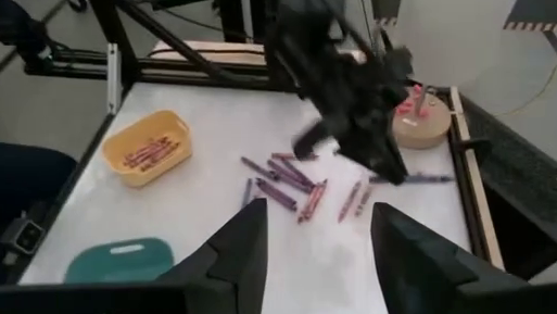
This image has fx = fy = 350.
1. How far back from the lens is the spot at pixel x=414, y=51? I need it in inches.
22.0
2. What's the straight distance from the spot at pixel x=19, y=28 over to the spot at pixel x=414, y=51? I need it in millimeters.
815
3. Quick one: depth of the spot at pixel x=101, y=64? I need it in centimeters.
86.1
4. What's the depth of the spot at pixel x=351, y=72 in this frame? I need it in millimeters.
370
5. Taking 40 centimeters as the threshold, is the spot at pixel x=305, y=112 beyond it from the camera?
Yes.
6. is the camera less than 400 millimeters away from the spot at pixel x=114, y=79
No.
